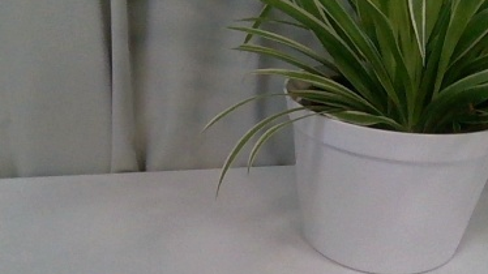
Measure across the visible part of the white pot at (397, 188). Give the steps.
Actual span ≈ 14.1 cm
Edge pixels: (298, 193), (478, 199)
Span in the image = sqrt((478 - 298)^2 + (199 - 193)^2) = 180 px
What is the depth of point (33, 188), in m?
0.554
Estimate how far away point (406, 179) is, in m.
0.363
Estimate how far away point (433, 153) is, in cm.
34.4
